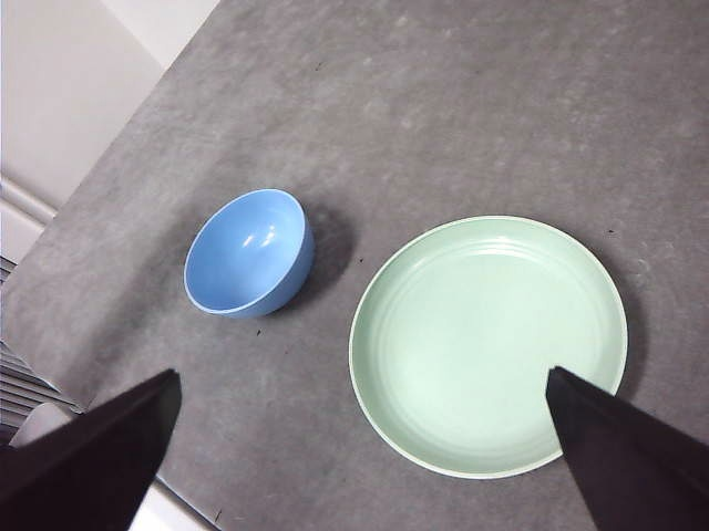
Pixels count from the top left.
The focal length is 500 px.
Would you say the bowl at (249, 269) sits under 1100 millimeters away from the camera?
Yes
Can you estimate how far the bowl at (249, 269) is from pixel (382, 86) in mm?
261
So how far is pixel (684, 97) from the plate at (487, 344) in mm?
260
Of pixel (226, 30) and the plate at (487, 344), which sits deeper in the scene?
pixel (226, 30)
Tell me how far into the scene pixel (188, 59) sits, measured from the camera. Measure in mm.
821
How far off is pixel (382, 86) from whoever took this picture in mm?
578
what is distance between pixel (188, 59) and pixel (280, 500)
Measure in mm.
711
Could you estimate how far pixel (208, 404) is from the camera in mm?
463
